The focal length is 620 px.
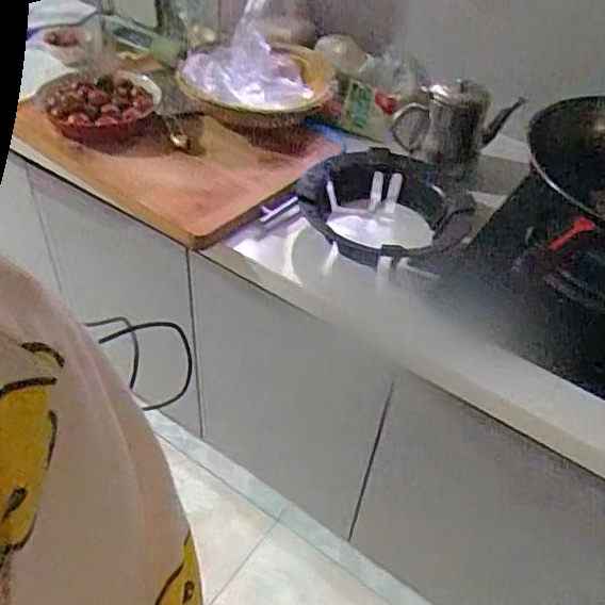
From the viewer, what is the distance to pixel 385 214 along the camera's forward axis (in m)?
0.98

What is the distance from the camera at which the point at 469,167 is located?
3.286 ft

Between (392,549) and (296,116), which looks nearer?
(296,116)

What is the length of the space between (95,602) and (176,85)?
2.865 ft

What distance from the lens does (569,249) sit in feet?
2.62

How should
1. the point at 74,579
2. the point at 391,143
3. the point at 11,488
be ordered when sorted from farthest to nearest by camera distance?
the point at 391,143, the point at 74,579, the point at 11,488

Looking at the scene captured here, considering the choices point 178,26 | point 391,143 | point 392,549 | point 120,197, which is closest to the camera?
point 120,197

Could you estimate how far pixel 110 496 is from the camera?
275 millimetres

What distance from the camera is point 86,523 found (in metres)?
0.28

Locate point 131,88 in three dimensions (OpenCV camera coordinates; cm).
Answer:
(-28.3, -35.4, 102.7)

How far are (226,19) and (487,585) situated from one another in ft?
3.78

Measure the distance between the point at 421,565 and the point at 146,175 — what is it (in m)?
0.92

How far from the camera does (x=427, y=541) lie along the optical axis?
48.46 inches

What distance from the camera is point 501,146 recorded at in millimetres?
1005

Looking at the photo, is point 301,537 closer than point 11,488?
No

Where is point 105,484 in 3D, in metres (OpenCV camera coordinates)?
(-0.086, 0.080, 0.272)

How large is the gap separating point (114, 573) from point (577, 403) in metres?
0.60

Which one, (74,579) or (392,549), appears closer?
(74,579)

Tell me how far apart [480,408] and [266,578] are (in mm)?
729

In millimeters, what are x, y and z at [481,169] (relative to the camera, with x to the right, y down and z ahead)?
(290, -214, 1003)

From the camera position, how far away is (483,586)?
1.19 meters

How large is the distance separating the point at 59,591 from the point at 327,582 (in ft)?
3.57

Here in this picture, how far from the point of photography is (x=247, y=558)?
4.236 ft
